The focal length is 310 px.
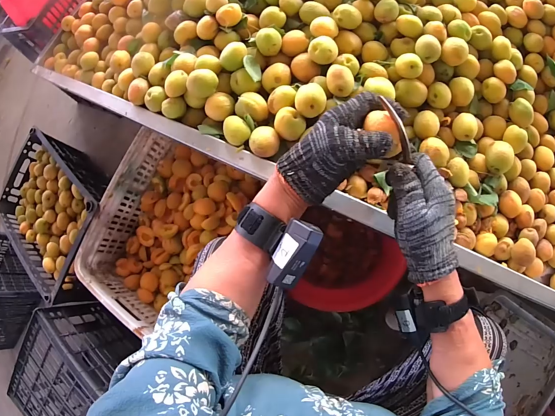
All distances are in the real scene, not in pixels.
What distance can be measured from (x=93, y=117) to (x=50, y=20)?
1.541 feet

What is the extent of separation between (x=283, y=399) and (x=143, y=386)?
152 millimetres

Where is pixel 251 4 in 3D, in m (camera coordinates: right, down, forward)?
(-0.051, -0.340, 0.435)

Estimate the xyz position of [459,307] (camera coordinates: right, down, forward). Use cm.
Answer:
(18.3, 10.5, 26.3)

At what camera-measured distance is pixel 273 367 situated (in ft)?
1.427

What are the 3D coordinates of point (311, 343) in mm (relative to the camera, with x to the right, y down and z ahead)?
(87, 370, 777)

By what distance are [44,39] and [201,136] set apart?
66.5cm

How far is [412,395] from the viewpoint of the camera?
1.124ft

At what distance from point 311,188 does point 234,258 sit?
107mm

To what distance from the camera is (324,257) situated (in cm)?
73.0

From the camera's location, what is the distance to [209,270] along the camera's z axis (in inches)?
12.69

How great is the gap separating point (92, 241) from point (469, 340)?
765 millimetres

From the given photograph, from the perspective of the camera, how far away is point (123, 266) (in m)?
0.748

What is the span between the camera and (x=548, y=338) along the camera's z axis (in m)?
0.450

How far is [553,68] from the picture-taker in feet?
1.127

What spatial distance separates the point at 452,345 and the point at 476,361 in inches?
1.56

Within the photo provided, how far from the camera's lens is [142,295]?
68.9 cm

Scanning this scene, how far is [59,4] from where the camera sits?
1.821ft
